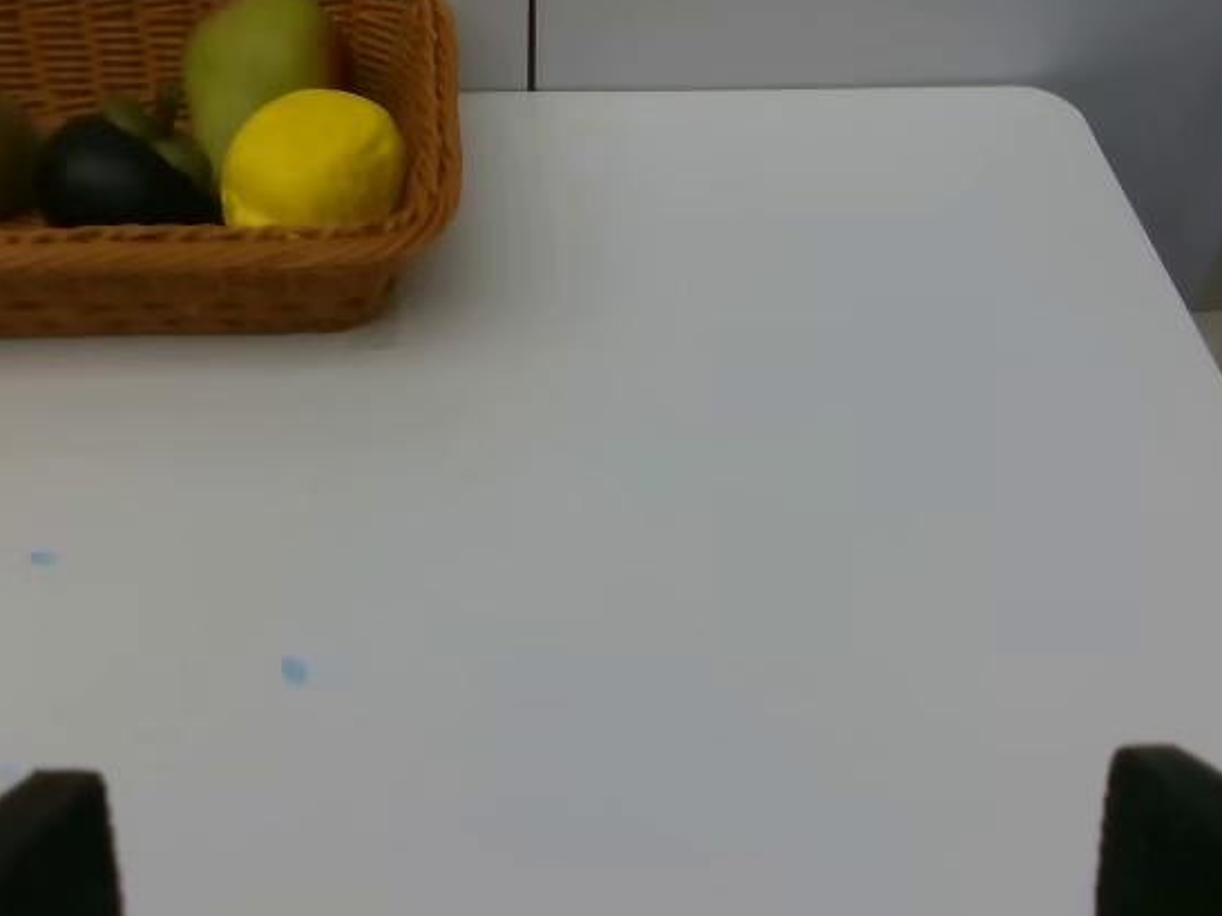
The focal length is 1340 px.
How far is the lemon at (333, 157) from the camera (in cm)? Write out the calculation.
Actual size ≈ 6.8 cm
Opposite edges: (225, 159), (404, 156)
Apparent size = √((404 - 225)² + (159 - 156)²) = 179 px
Depth = focal length × actual size / apparent size = 1340 × 6.8 / 179 = 50.9 cm
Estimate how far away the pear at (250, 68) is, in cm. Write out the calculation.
Actual size ≈ 6.9 cm
Opposite edges: (191, 108), (328, 16)
Apparent size = √((328 - 191)² + (108 - 16)²) = 165 px
Depth = focal length × actual size / apparent size = 1340 × 6.9 / 165 = 56.0 cm
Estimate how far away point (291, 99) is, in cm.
52.3
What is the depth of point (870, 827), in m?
0.402
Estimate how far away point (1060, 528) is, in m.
0.486
